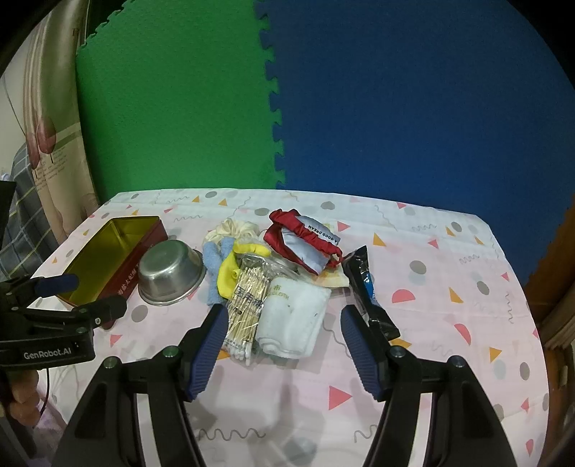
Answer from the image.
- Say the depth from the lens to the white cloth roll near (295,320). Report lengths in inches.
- I'd say 8.1 inches.
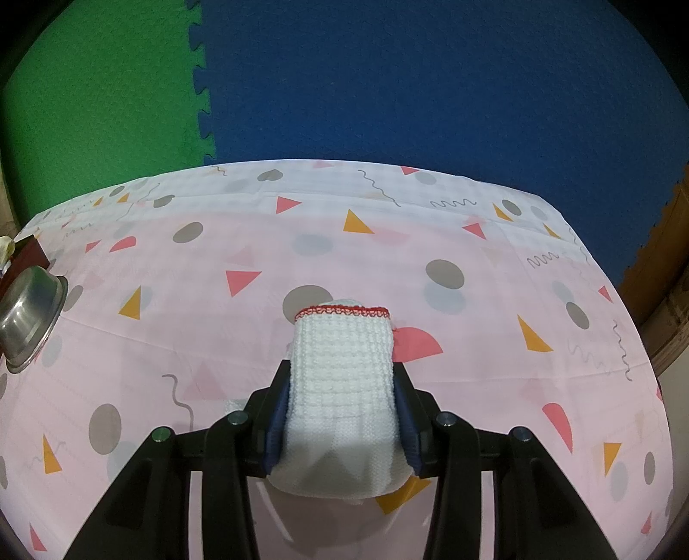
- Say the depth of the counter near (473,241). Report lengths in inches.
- I'd say 8.6 inches.
